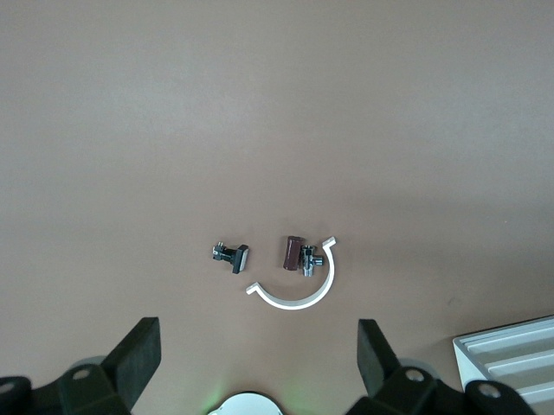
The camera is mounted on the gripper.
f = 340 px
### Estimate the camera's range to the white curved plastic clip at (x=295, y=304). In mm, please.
It's roughly 658 millimeters from the lens.

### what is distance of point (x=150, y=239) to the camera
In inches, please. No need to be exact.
26 inches or so.

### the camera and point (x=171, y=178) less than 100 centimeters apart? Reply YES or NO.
YES

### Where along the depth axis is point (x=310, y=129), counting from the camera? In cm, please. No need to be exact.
Estimated at 61 centimeters.

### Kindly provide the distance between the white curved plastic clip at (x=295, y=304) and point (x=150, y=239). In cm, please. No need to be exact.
31 centimeters

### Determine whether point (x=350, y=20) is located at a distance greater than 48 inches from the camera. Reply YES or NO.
NO

